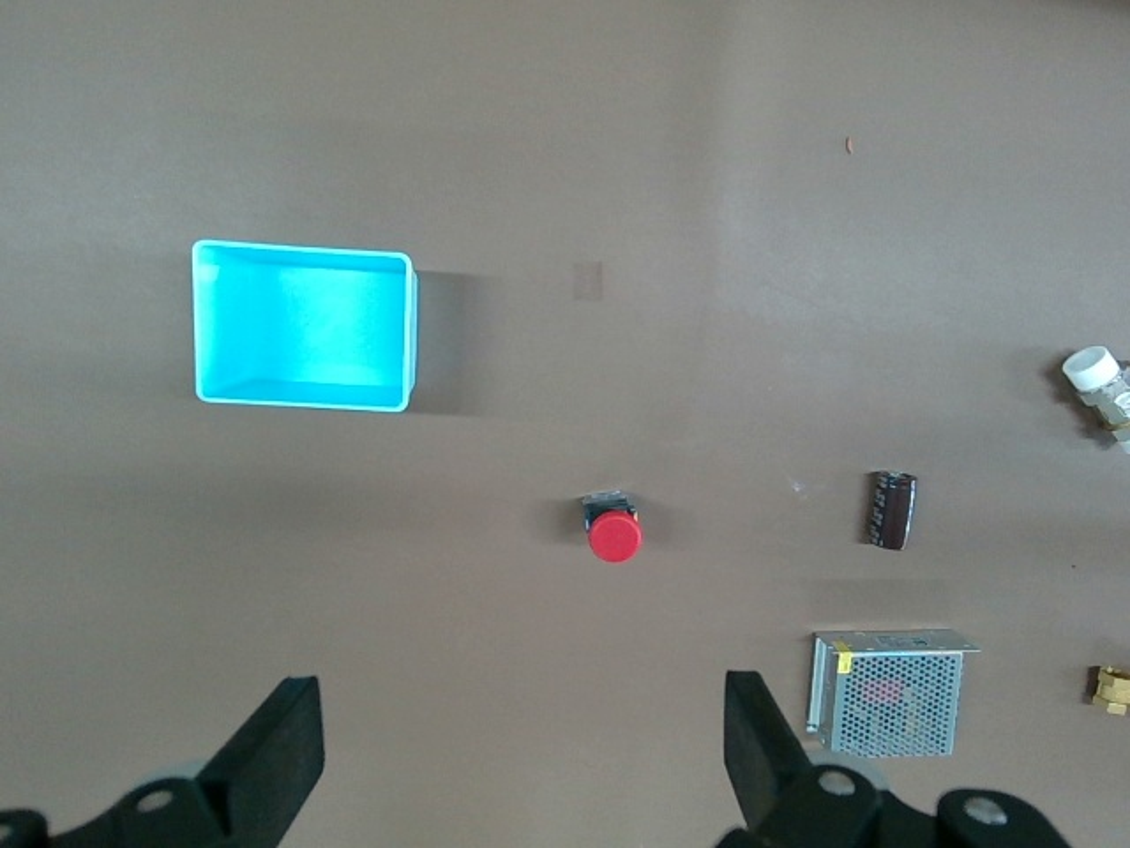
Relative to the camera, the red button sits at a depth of 0.503 m.
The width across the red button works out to 0.039 m.
